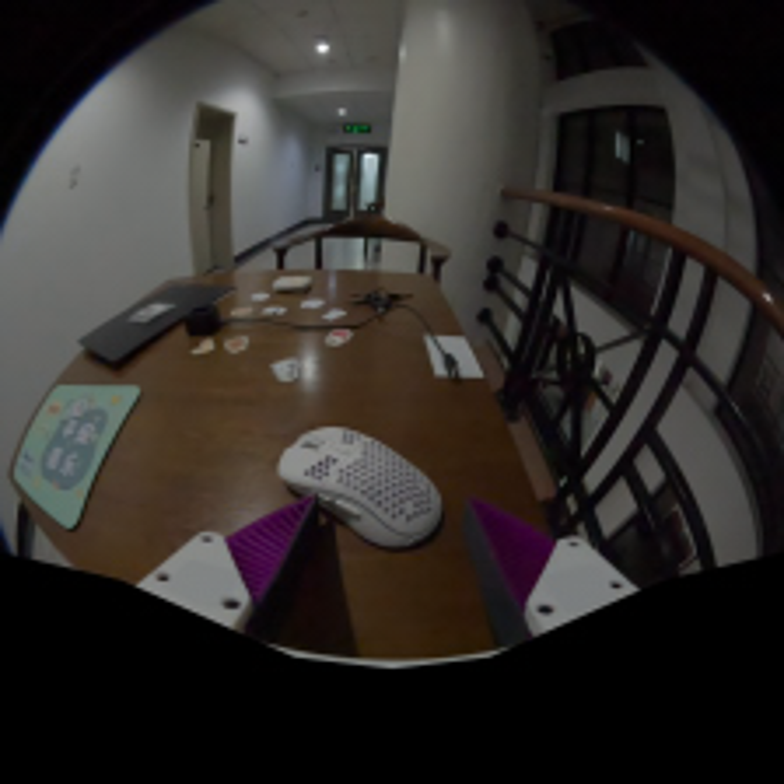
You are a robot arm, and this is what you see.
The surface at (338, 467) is 1.5 inches above the tabletop.
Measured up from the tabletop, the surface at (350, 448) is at 1.5 inches.
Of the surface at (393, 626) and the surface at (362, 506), the surface at (362, 506) is higher.
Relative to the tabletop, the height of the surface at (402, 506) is 1.0 inches.
